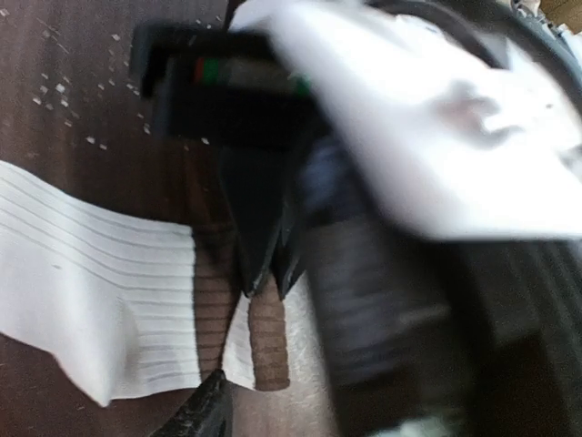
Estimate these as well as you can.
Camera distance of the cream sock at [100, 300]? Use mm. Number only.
117
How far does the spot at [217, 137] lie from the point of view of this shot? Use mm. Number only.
71
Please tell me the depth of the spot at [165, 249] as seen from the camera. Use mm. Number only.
132
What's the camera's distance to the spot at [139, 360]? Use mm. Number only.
119
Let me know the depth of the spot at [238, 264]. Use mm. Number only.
143
